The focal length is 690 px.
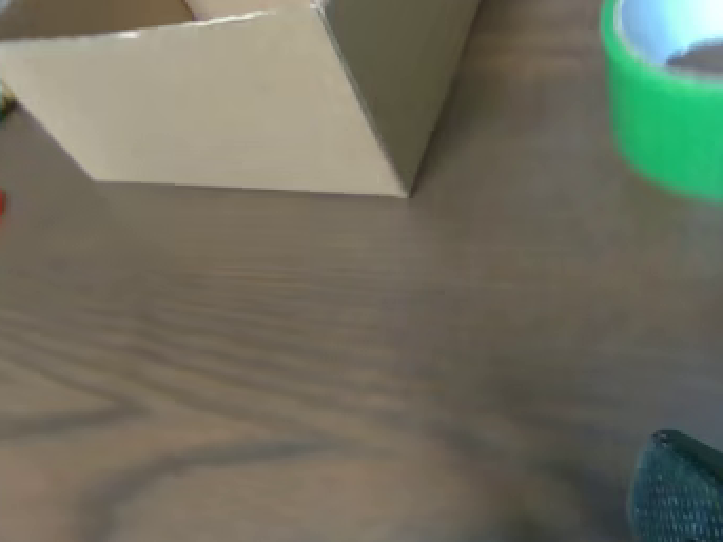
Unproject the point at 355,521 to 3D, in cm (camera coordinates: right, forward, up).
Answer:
(-0.2, 22.1, -7.9)

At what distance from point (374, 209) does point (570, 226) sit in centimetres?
8.0

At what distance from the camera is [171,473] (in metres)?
0.252

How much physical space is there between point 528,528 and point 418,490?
34 millimetres

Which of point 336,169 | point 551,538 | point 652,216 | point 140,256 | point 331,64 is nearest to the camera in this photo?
point 551,538

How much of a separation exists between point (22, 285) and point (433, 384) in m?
0.229

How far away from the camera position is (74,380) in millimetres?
294

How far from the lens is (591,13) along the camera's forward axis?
1.030 feet

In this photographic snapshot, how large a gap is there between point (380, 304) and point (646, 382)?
9.4 centimetres

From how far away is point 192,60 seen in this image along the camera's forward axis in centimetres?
24.0

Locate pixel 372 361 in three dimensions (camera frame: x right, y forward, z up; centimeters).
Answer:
(0.3, 25.1, -3.3)

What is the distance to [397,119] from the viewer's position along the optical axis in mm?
268

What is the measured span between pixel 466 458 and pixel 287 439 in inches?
2.51

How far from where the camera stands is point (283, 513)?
0.230 metres

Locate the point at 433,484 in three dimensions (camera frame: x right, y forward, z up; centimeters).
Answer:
(2.2, 21.9, -6.6)

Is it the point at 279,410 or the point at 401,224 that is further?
the point at 401,224

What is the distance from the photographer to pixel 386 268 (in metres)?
0.272

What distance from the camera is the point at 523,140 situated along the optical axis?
0.285 m

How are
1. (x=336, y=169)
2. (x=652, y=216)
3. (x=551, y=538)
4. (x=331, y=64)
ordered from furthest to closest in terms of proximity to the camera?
(x=336, y=169)
(x=652, y=216)
(x=331, y=64)
(x=551, y=538)

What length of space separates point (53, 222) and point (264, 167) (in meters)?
0.147

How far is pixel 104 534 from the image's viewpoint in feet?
0.810

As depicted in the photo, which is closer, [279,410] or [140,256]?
[279,410]

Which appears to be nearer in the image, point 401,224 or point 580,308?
point 580,308
